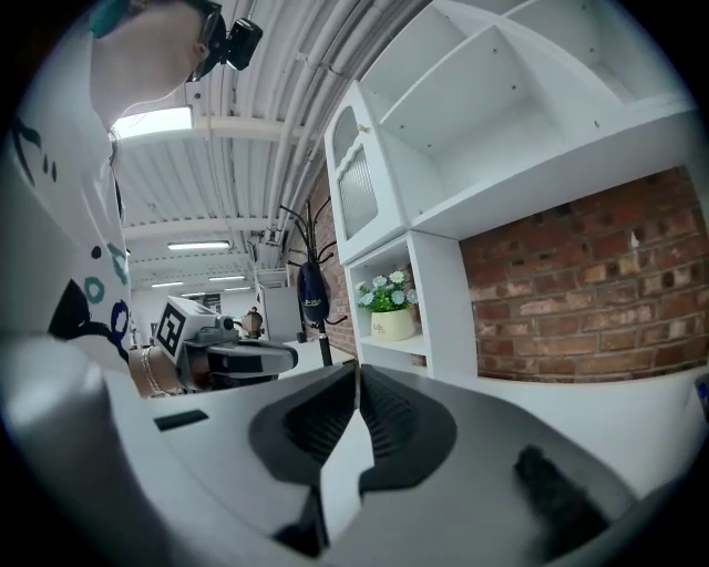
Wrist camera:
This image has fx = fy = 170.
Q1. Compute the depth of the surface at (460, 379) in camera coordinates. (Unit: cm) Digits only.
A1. 34.0

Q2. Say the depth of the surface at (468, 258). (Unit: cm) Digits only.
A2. 48.5

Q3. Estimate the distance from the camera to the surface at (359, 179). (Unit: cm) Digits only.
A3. 44.3

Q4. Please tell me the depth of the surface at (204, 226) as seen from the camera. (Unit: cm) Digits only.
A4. 232.5

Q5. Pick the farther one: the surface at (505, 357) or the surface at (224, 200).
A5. surface at (224, 200)

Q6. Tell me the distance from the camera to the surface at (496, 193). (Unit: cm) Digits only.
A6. 19.7

